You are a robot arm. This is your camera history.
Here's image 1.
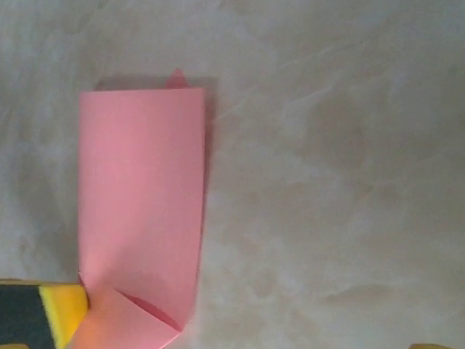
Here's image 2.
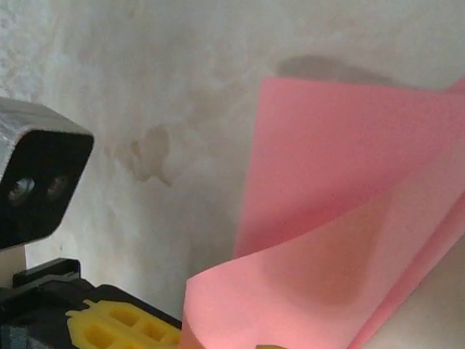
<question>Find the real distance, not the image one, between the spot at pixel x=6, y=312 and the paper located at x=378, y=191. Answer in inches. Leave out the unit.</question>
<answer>4.7</answer>
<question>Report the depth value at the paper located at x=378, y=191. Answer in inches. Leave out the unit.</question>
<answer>4.4</answer>
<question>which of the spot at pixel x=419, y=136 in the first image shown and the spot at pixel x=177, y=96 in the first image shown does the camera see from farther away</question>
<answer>spot at pixel x=177, y=96 in the first image shown</answer>
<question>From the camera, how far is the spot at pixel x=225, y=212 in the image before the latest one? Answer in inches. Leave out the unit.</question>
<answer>6.7</answer>
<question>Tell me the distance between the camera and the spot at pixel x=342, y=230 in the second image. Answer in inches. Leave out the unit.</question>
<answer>4.7</answer>
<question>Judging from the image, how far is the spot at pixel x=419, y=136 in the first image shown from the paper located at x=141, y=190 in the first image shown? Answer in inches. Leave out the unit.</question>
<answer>4.9</answer>
